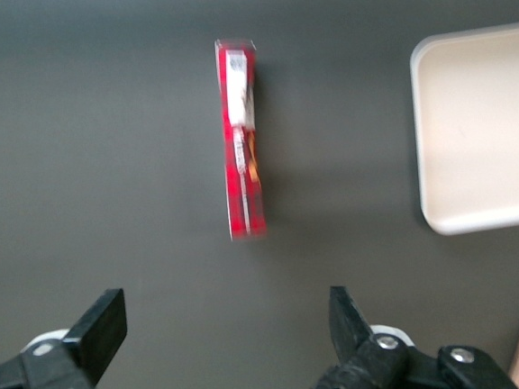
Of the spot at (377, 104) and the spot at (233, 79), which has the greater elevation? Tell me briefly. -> The one that's higher is the spot at (233, 79).
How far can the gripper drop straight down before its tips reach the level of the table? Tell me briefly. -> The tool tip's height over the table is 33.0cm.
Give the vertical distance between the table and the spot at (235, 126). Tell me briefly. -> Measured up from the table, the spot at (235, 126) is at 11.0cm.
